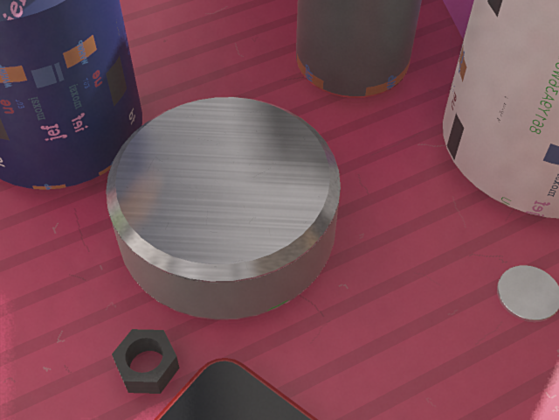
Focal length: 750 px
From this vantage point, how far off is the coin at [528, 293]?
a. 16 centimetres
b. 28 centimetres
Answer: b. 28 centimetres
From this vantage point, how far off is the nut at [141, 345]?
a. 26 centimetres
b. 15 centimetres
Answer: a. 26 centimetres
From this vantage point, how far off is point [228, 360]?
a. 52 centimetres
b. 26 centimetres
Answer: b. 26 centimetres
